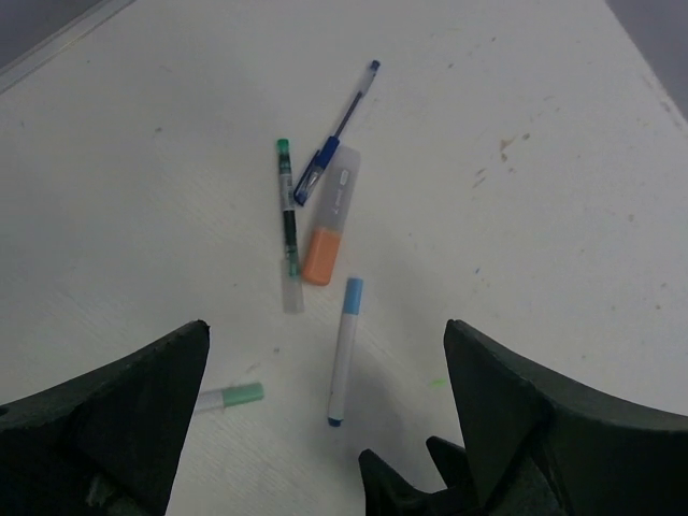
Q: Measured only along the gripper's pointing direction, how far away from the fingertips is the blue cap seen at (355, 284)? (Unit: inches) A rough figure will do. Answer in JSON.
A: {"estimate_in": 6}
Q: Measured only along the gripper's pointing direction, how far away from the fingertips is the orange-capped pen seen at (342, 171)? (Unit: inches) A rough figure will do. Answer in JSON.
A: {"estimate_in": 9}
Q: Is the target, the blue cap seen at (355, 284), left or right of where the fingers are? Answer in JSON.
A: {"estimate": "right"}
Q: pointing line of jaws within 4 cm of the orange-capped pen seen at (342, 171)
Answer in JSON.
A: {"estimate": false}
